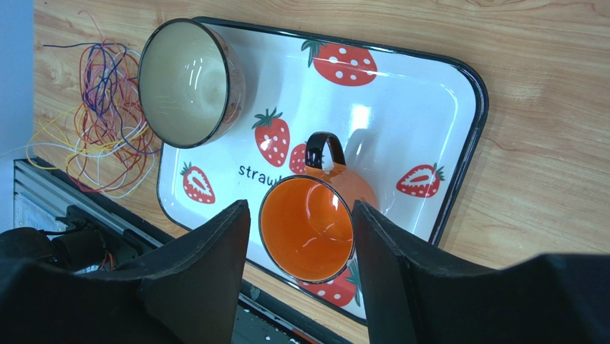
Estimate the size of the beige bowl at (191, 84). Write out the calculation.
Physical size ≈ 12.4 cm
Edges: (191, 20), (191, 146)
Apparent size = 146 - 20 = 126 px
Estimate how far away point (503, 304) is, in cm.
4.1
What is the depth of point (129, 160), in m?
0.476
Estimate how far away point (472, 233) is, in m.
0.274
